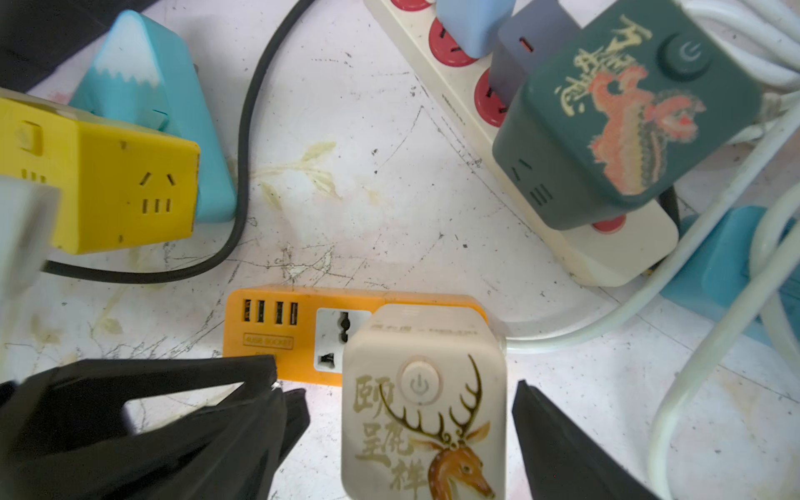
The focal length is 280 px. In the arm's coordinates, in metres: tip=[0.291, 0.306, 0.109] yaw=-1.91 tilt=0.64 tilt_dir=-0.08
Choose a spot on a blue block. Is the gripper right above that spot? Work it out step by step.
Blue block: at (140, 86)
Going straight down, the gripper lands at: (397, 404)
Offset right in the image: about -0.183 m
Offset up in the image: about 0.158 m
Image right, in the arm's axes = (cos(yaw), sin(yaw)) = (cos(-1.91), sin(-1.91)) = (-0.333, -0.943)
Image up, in the arm's axes = (-sin(yaw), cos(yaw)) = (0.943, -0.333)
Move = offset right * image right + offset up * image up = -0.183 * (-0.333, -0.943) + 0.158 * (0.943, -0.333) = (0.210, 0.120) m
Target = tip + move = (0.291, 0.306) + (0.210, 0.120) = (0.501, 0.426) m
Length of the move = sqrt(0.210^2 + 0.120^2) = 0.242 m
Lined up (within 0.02 m)? 0.242 >= 0.02, so no
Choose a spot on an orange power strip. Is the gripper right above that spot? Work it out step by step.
Orange power strip: at (271, 315)
Going straight down, the gripper lands at: (397, 404)
Offset right in the image: about -0.090 m
Offset up in the image: about 0.020 m
Image right, in the arm's axes = (cos(yaw), sin(yaw)) = (cos(-1.91), sin(-1.91)) = (-0.333, -0.943)
Image up, in the arm's axes = (-sin(yaw), cos(yaw)) = (0.943, -0.333)
Move = offset right * image right + offset up * image up = -0.090 * (-0.333, -0.943) + 0.020 * (0.943, -0.333) = (0.049, 0.078) m
Target = tip + move = (0.291, 0.306) + (0.049, 0.078) = (0.340, 0.384) m
Length of the move = sqrt(0.049^2 + 0.078^2) = 0.092 m
Lined up (within 0.02 m)? 0.092 >= 0.02, so no
